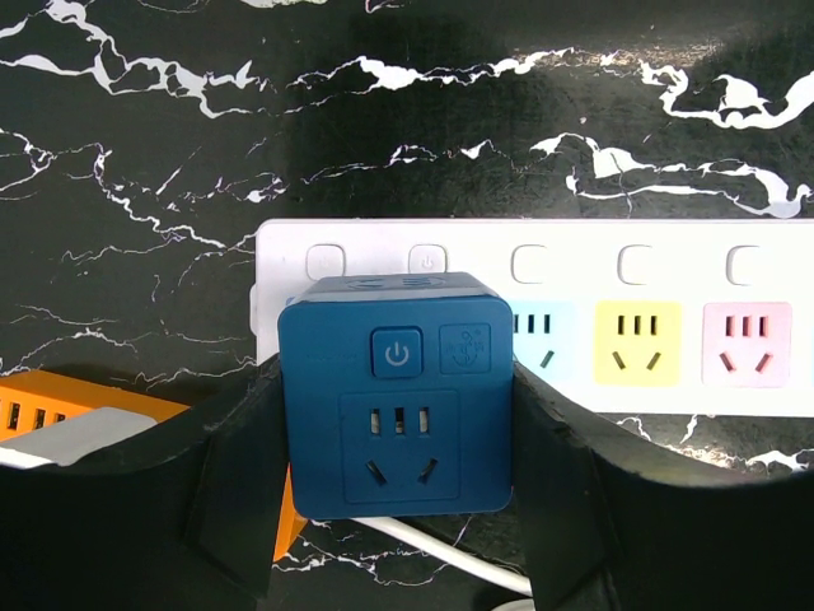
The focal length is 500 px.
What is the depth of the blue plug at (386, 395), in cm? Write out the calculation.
Actual size ≈ 5.7 cm
Opposite edges: (285, 400), (510, 390)
Size in the image = √((510 − 285)² + (400 − 390)²) = 225 px
Depth = focal length × actual size / size in the image = 500 × 5.7 / 225 = 12.7 cm
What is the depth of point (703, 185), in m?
0.22
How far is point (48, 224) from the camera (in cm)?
24.6
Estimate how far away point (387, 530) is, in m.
0.23
